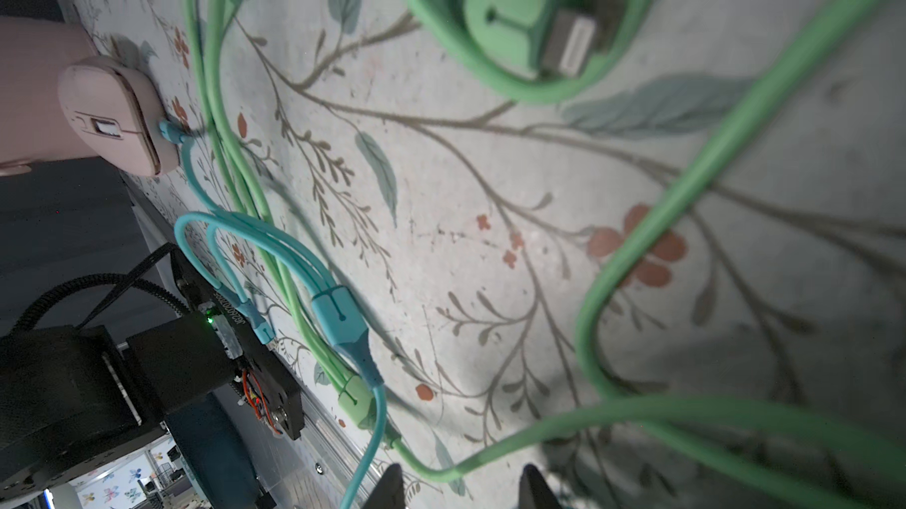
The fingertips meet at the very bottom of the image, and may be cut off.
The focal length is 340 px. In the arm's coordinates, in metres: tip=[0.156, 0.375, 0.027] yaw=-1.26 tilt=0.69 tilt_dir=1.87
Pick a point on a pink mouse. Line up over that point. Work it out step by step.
Pink mouse: pixel (112, 116)
Where the gripper would land: (493, 454)
Gap right in the image ≈ -0.255 m
Gap up in the image ≈ 0.087 m
Image right, in the arm's axes = (cos(yaw), sin(yaw)) = (cos(-1.26), sin(-1.26)) = (0.306, -0.952)
Image up, in the arm's axes = (-sin(yaw), cos(yaw)) = (0.952, 0.306)
Move = gap right * image right + gap up * image up = -0.255 * (0.306, -0.952) + 0.087 * (0.952, 0.306) = (0.005, 0.269) m
Goal = tip + move = (0.156, 0.375) + (0.005, 0.269) = (0.161, 0.644) m
Length of the move = sqrt(0.005^2 + 0.269^2) = 0.269 m
Lined up before moving (within 0.02 m)? 0.269 >= 0.02, so no
